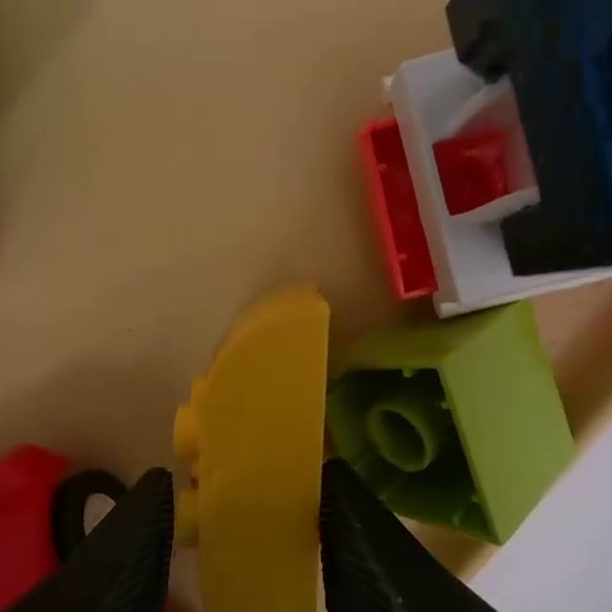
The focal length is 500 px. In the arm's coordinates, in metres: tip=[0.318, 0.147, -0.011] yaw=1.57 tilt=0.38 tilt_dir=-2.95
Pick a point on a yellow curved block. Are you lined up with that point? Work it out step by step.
Yellow curved block: pixel (250, 426)
Where the gripper would land: (248, 491)
Gap right in the image ≈ 0.003 m
Gap up in the image ≈ 0.021 m
Image right, in the arm's axes = (cos(yaw), sin(yaw)) = (cos(1.57), sin(1.57)) = (0.001, 1.000)
Image up, in the arm's axes = (-sin(yaw), cos(yaw)) = (-1.000, 0.001)
Move = gap right × image right + gap up × image up = 0.003 × (0.001, 1.000) + 0.021 × (-1.000, 0.001) = (-0.021, 0.003) m
New position = tip + move = (0.318, 0.147) + (-0.021, 0.003) = (0.297, 0.150) m
Distance to move = √((-0.021)² + 0.003²) = 0.021 m
Lined up (within 0.02 m)? 0.021 ≥ 0.02, so no
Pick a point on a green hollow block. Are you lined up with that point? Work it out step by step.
Green hollow block: pixel (445, 413)
Where the gripper would land: (248, 491)
Gap right in the image ≈ 0.034 m
Gap up in the image ≈ 0.018 m
Image right, in the arm's axes = (cos(yaw), sin(yaw)) = (cos(1.57), sin(1.57)) = (0.001, 1.000)
Image up, in the arm's axes = (-sin(yaw), cos(yaw)) = (-1.000, 0.001)
Move = gap right × image right + gap up × image up = 0.034 × (0.001, 1.000) + 0.018 × (-1.000, 0.001) = (-0.018, 0.034) m
New position = tip + move = (0.318, 0.147) + (-0.018, 0.034) = (0.300, 0.181) m
Distance to move = √((-0.018)² + 0.034²) = 0.038 m
Lined up (within 0.02 m)? 0.038 ≥ 0.02, so no
